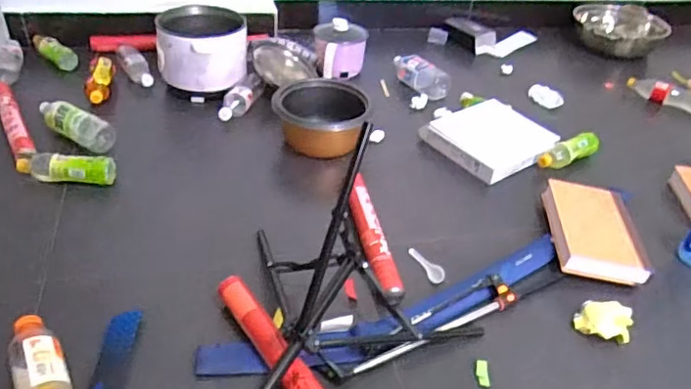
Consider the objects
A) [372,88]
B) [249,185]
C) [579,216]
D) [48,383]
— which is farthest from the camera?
[372,88]

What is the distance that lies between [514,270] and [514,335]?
0.525ft

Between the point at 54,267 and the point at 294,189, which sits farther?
the point at 294,189

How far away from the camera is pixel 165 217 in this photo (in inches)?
49.42

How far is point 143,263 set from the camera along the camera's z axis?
1.171 m

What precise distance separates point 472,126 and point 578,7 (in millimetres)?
1143

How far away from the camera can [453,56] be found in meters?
2.131

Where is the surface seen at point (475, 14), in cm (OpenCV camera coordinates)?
(52.5, -73.1, 226.4)

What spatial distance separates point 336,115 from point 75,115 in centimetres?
63.9

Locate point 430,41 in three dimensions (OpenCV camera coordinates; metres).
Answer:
(0.331, -0.599, 2.182)

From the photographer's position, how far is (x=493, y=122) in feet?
5.096

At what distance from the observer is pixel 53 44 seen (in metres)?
1.673

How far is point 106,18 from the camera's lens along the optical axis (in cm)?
206.0

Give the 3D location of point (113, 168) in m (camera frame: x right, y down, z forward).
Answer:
(-0.532, -0.059, 1.265)

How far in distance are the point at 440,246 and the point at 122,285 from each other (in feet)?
2.244

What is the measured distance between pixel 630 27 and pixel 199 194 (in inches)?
74.16

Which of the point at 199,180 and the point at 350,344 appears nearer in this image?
the point at 350,344

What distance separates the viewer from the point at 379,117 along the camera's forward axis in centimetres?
166.5

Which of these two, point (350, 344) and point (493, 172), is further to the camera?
point (493, 172)

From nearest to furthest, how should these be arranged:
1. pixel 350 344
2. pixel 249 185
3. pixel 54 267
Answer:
1. pixel 350 344
2. pixel 54 267
3. pixel 249 185

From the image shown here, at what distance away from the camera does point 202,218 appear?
128.7cm

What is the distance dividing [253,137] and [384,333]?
75.8 centimetres

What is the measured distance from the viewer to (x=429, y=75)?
177.4cm
